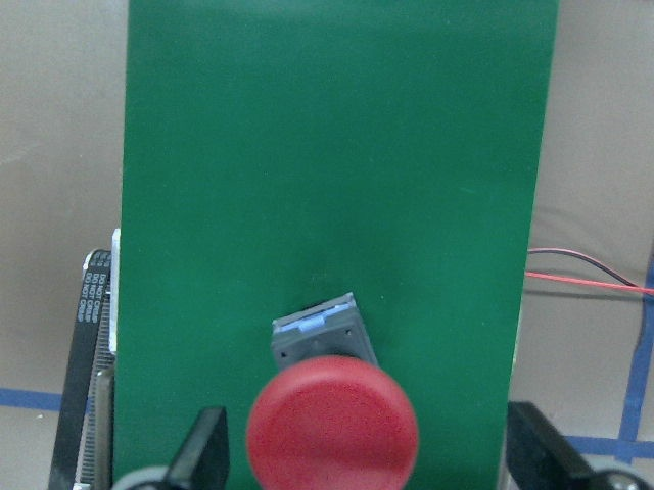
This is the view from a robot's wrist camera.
The lateral move that lines the hand up with the red button is 1.1 cm left.
Seen from the camera, the red button lies at a depth of 13.9 cm.
